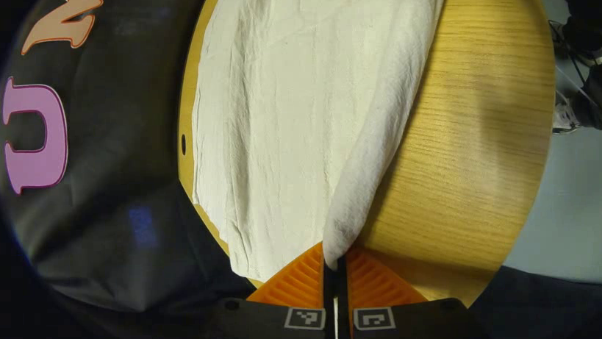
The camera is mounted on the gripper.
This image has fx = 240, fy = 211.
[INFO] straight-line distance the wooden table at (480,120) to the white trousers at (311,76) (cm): 10
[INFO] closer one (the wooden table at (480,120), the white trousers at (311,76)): wooden table
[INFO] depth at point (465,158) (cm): 8
